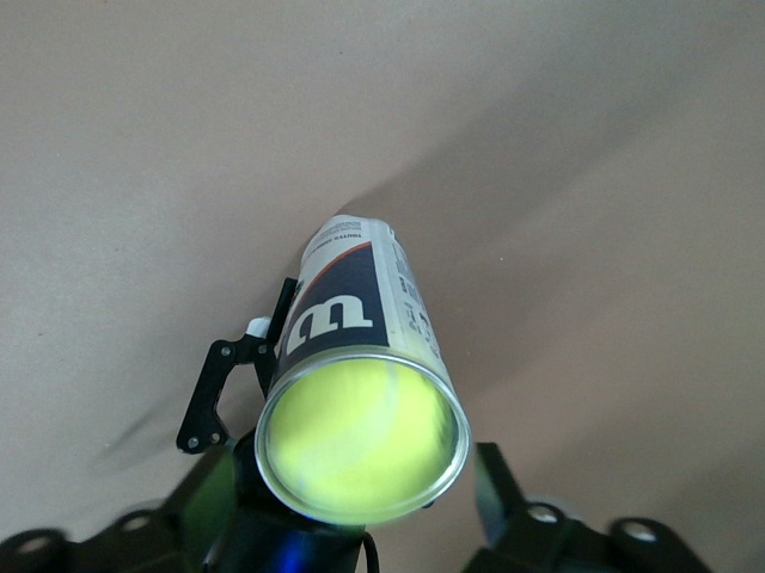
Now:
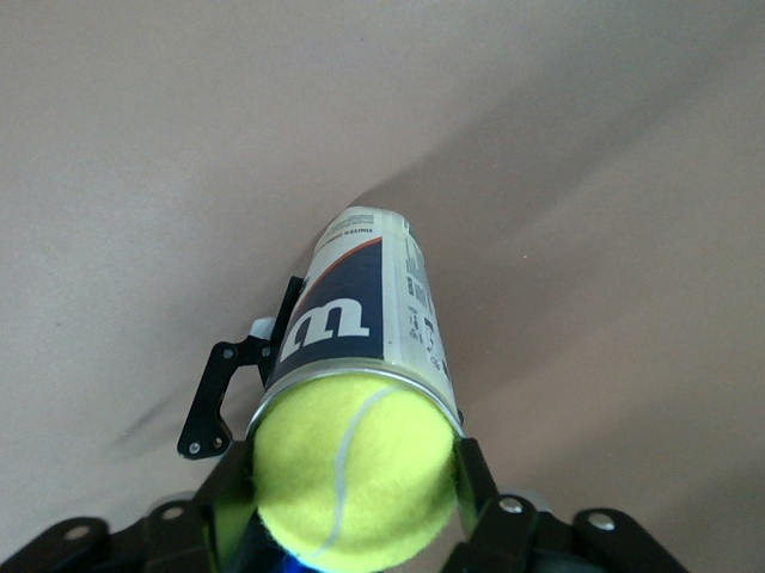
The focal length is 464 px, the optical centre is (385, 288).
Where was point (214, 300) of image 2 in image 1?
[199, 307]
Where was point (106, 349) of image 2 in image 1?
[90, 358]
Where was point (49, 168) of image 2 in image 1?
[33, 178]
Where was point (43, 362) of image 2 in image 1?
[24, 373]
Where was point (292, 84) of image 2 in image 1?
[275, 94]
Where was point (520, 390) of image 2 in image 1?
[502, 391]
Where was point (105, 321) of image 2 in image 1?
[89, 330]
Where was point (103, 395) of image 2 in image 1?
[86, 406]
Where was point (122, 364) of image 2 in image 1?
[106, 374]
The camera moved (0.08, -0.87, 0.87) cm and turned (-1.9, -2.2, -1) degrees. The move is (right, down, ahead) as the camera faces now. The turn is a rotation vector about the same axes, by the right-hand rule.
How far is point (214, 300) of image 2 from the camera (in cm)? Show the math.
In image 1: (199, 307)
Lens distortion: small
With the camera's turn undone = (199, 307) rotated by (1.9, 2.2, 1) degrees = (219, 288)
Parallax in y = 288 - 300 = -12 px
Pixels from centre = 288 - 288 = 0 px
Depth = (focal length * move down - pixels from centre * move ahead) / parallax = (464 * (-0.87) - 0 * 0.87) / (-12) = (-403.68 - 0) / (-12) = -403.68 / (-12) = 33.6 cm
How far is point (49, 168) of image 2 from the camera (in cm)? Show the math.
In image 1: (33, 178)
Lens distortion: small
With the camera's turn undone = (33, 178) rotated by (1.9, 2.2, 1) degrees = (60, 159)
Parallax in x = 60 - 49 = 11 px
Pixels from centre = 60 - 385 = -325 px
Depth = (focal length * move right - pixels from centre * move ahead) / parallax = (464 * 0.08 - (-325) * 0.87) / 11 = (37.12 - (-282.75)) / 11 = 319.87 / 11 = 29.1 cm
